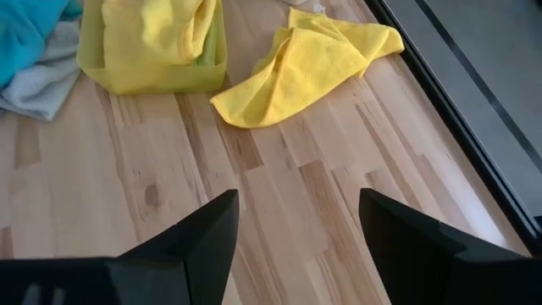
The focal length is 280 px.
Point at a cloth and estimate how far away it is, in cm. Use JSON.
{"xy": [324, 50], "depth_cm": 42.9}
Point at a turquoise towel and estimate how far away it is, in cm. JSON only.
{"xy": [30, 17], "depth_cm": 36.6}
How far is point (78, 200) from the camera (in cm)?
34.2
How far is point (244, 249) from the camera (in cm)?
34.8
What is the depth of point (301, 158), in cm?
40.8
